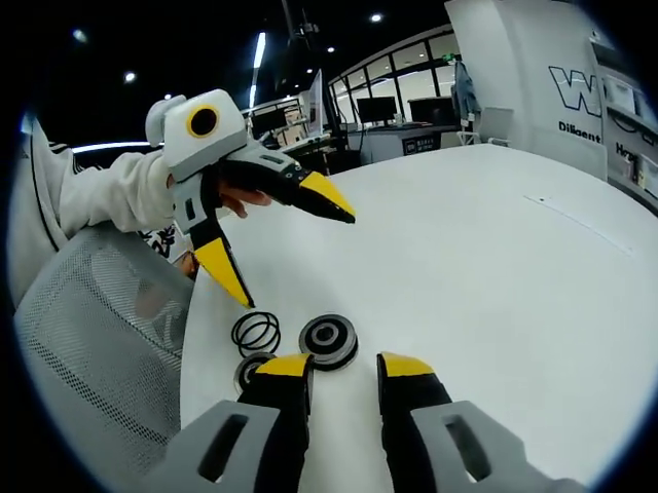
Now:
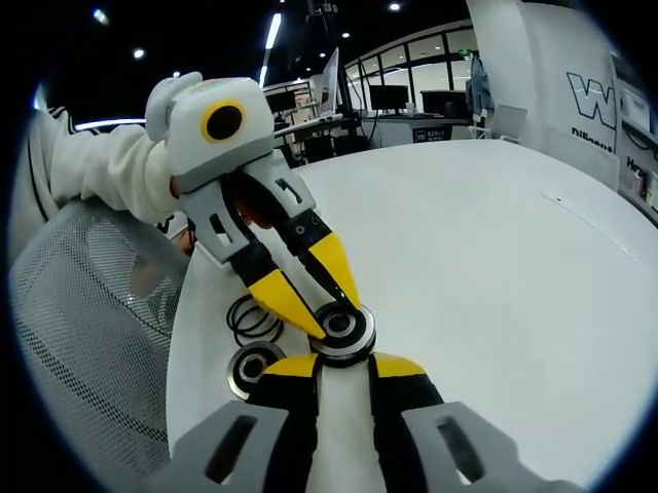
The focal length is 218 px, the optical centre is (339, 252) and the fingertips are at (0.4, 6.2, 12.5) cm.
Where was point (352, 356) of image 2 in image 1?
[338, 361]
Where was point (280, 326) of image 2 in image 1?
[278, 337]
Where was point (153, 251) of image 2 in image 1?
[156, 274]
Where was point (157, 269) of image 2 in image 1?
[162, 291]
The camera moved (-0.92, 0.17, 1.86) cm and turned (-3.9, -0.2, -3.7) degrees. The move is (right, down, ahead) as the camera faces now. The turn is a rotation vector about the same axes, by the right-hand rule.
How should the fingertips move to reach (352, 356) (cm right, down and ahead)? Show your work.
Same point in image 1: (338, 361)
Lens distortion: too large to triangulate
Depth by eye ~ 11.0 cm
Right of the camera ~ 0.7 cm
Down from the camera ~ 5.8 cm
Offset = (right, down, depth) - fingertips = (0.7, 5.8, 11.0) - (0.4, 6.2, 12.5) = (0.3, -0.4, -1.5) cm
Between the fingers? yes
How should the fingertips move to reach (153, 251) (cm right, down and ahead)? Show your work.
Same point in image 1: (156, 274)
Lens distortion: too large to triangulate
Depth by eye ~ 20.7 cm
Right of the camera ~ -24.3 cm
Down from the camera ~ -0.1 cm
Offset = (right, down, depth) - fingertips = (-24.3, -0.1, 20.7) - (0.4, 6.2, 12.5) = (-24.7, -6.3, 8.2) cm
Between the fingers? no
